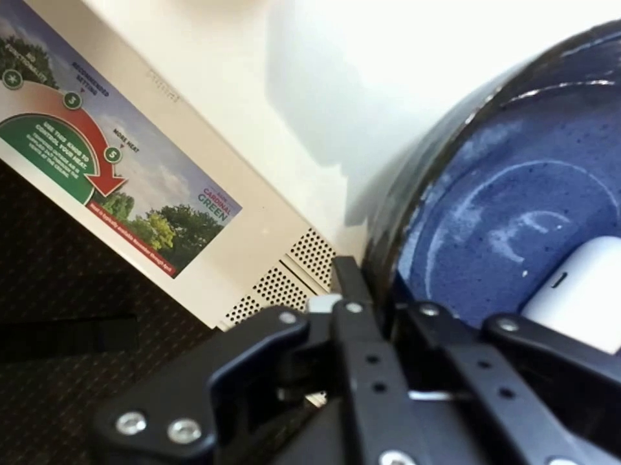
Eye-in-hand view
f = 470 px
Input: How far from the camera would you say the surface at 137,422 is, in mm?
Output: 82 mm
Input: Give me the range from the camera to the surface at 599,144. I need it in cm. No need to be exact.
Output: 19 cm
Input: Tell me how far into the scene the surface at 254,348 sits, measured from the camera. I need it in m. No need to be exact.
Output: 0.11 m
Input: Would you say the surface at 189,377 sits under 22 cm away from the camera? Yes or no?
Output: yes
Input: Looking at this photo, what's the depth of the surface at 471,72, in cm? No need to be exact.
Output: 19 cm
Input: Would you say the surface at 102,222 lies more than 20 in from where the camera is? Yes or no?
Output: no
